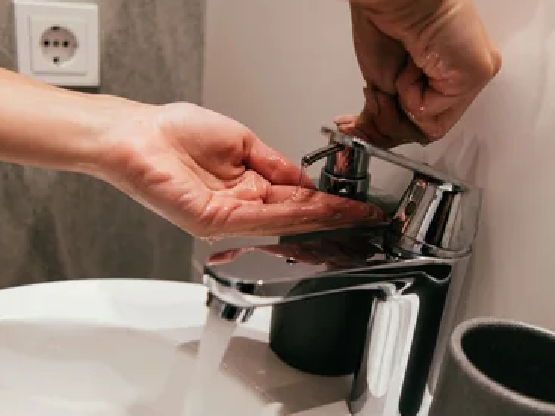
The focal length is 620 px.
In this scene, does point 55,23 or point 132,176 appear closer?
point 132,176

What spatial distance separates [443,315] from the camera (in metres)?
0.42

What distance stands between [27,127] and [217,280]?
0.20 meters

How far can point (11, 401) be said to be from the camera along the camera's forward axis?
52 centimetres

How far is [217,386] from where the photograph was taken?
493mm

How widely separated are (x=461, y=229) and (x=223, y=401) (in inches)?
9.2

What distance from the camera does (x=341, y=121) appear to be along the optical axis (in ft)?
1.59

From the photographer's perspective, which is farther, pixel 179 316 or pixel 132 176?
pixel 179 316

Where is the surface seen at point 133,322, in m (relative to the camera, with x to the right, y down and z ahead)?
(-0.13, 0.10, 0.54)

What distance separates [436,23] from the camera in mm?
373

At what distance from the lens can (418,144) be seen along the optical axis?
1.61 ft

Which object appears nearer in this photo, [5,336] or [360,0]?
[360,0]

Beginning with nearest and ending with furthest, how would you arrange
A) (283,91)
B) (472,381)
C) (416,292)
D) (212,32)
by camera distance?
(472,381) < (416,292) < (283,91) < (212,32)

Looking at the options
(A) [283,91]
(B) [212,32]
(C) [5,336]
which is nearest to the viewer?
(C) [5,336]

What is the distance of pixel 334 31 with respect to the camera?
0.57 m

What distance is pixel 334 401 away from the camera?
0.46 m

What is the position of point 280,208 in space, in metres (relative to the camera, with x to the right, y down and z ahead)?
(0.00, 0.00, 0.43)

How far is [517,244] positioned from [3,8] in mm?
592

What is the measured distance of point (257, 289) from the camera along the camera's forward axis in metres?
0.34

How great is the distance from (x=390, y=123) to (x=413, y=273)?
0.40ft

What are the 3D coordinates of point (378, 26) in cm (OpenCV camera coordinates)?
(6, -11, 40)

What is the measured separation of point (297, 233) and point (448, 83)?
5.5 inches

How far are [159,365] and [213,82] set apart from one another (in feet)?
1.37
